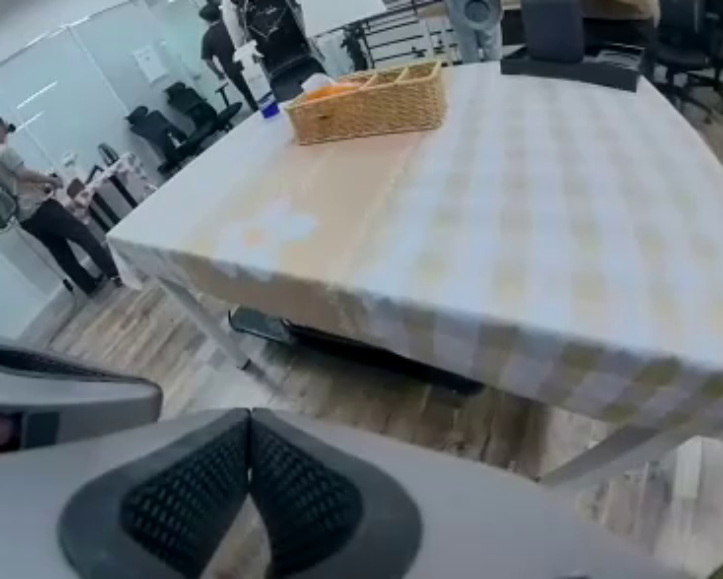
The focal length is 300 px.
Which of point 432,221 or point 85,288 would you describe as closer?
point 432,221

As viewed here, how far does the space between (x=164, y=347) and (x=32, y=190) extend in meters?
1.677

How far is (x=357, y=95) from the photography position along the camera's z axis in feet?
1.577

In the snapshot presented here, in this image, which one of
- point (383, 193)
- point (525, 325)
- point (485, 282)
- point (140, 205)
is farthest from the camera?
point (140, 205)

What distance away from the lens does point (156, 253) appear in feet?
1.585

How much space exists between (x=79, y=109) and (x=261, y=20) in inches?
104.98

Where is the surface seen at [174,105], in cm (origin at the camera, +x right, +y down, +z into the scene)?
(-214.0, -229.8, 273.0)

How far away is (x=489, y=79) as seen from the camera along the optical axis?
0.609 meters

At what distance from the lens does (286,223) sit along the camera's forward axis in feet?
1.334

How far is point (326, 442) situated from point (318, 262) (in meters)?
0.268

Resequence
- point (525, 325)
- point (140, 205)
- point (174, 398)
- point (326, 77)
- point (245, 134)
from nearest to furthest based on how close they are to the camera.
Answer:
point (525, 325) < point (326, 77) < point (140, 205) < point (245, 134) < point (174, 398)

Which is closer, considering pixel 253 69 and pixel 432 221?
pixel 432 221

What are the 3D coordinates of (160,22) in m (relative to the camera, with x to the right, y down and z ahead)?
(-2.318, -3.559, 2.391)

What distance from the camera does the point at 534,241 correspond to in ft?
0.958

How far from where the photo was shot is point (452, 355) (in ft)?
1.037

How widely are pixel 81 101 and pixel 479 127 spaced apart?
3769 millimetres

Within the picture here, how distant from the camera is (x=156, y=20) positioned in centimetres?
233.7

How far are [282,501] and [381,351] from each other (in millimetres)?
812

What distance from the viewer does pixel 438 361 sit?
1.106ft

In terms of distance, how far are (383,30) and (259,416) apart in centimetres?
453.3

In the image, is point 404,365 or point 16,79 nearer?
point 404,365

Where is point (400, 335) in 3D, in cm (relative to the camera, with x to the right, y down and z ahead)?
(4.3, 4.9, 33.0)

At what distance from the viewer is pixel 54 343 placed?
1517 millimetres
